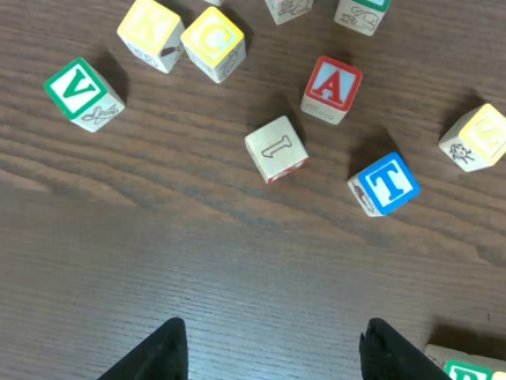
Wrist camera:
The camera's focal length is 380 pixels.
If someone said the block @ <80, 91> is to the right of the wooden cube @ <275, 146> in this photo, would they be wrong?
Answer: yes
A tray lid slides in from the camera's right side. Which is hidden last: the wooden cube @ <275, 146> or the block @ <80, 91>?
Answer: the block
